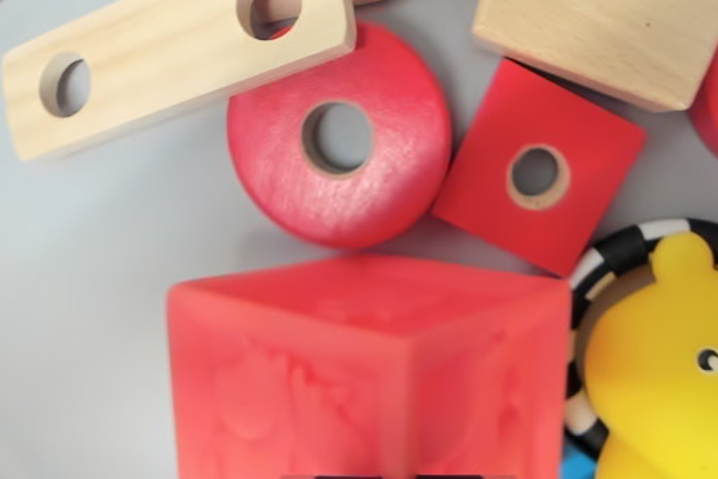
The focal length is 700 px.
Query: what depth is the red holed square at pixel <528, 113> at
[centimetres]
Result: Looks like 14.8cm.
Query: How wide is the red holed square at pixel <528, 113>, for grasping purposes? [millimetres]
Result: Roughly 34mm.
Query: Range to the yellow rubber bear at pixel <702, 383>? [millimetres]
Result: 134mm or so.
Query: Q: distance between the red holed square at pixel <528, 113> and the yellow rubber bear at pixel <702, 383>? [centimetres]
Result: Best guess: 6.5cm.
